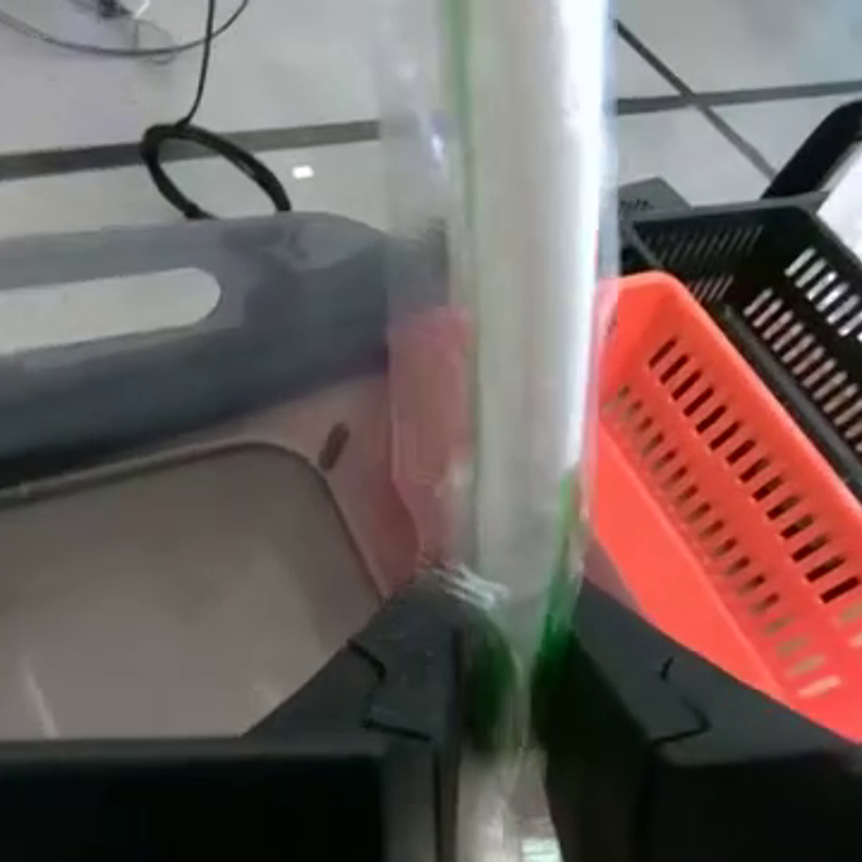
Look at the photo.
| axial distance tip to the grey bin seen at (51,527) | 8.6 centimeters |
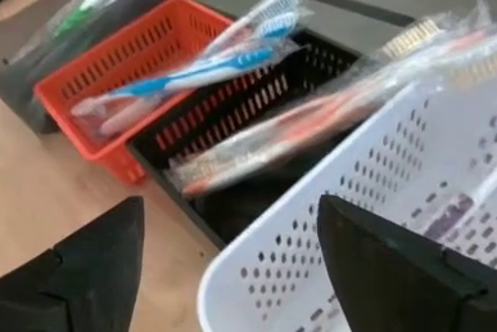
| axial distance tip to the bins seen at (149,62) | 28.4 centimeters |
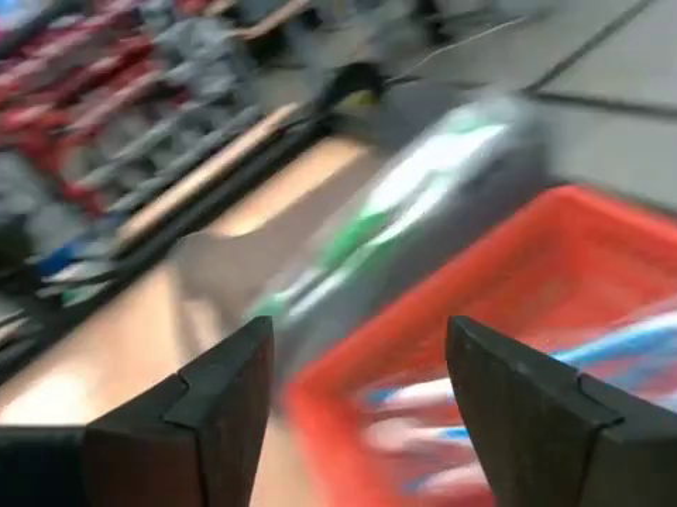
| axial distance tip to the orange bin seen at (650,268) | 6.1 centimeters |
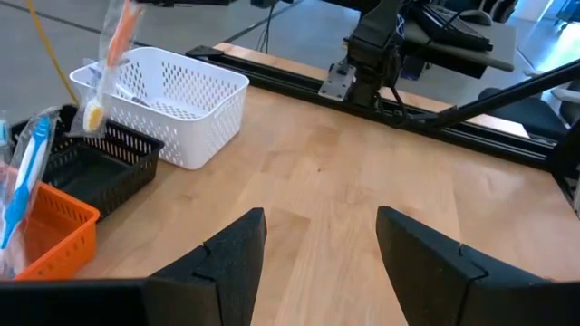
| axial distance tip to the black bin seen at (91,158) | 26.1 centimeters |
